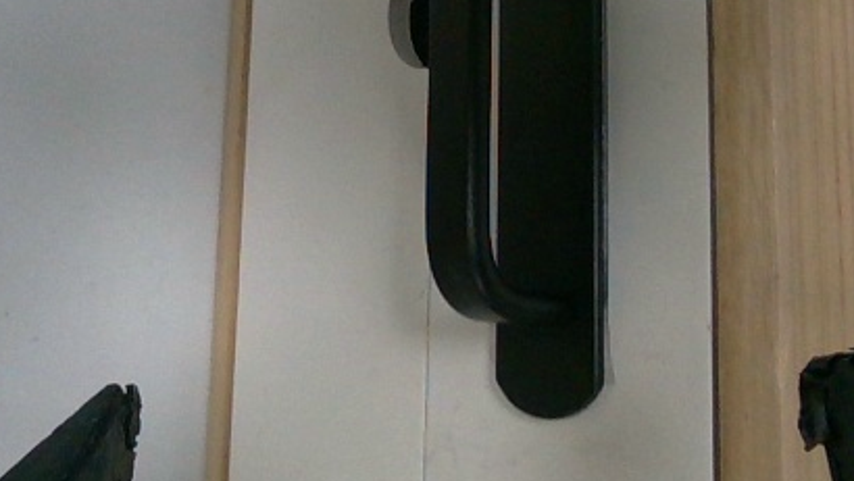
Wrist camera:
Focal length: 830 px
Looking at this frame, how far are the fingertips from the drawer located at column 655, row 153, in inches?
3.7 in
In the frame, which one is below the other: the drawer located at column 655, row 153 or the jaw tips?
the jaw tips
